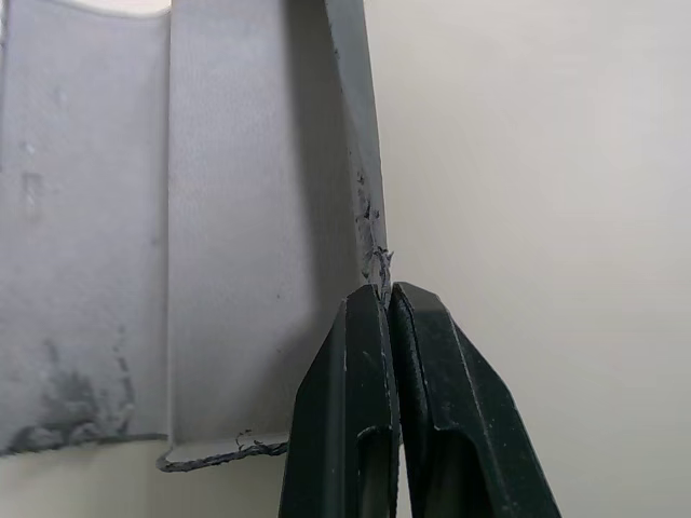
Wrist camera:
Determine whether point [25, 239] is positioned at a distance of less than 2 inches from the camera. no
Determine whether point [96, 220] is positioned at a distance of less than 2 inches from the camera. no
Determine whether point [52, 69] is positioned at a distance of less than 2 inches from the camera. no
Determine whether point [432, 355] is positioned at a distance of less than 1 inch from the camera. no
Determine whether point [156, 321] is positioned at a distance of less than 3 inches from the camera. no
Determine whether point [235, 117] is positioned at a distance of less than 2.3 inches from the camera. no
